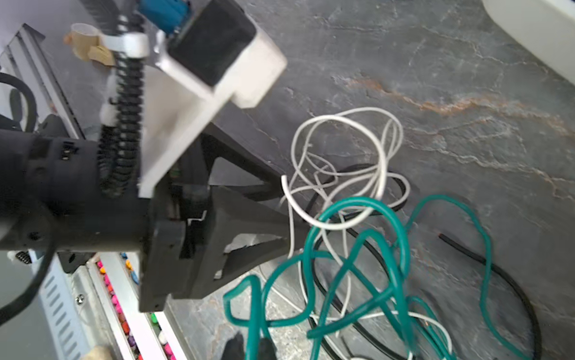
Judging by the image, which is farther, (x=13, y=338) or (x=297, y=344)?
(x=13, y=338)

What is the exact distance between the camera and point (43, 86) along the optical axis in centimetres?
43.2

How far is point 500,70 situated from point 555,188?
3.09 inches

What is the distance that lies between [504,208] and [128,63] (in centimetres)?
22.6

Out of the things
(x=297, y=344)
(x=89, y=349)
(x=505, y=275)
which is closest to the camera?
(x=505, y=275)

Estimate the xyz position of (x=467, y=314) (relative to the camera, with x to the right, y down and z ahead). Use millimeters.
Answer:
(106, 75, 215)

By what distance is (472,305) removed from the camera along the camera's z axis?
0.216 m

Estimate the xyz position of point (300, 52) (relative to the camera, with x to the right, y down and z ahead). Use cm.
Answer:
(1.0, -10.7, 29.6)

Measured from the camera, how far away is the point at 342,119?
263mm

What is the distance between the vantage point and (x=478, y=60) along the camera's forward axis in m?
0.246

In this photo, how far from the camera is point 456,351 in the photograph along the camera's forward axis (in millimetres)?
213

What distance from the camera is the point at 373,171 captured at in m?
0.252

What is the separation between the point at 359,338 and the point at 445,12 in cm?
23.1

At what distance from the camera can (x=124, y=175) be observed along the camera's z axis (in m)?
0.131

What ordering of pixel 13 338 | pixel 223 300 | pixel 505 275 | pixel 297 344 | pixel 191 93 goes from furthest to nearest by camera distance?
pixel 13 338, pixel 223 300, pixel 297 344, pixel 505 275, pixel 191 93

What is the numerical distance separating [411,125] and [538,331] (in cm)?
13.4

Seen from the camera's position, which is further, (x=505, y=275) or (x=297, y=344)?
(x=297, y=344)

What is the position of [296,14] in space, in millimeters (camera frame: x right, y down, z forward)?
(7, -146, 307)

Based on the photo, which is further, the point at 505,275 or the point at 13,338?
the point at 13,338

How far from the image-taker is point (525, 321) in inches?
8.13

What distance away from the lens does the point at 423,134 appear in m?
0.246

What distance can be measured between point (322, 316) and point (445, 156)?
131 mm

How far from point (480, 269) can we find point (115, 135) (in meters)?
0.218
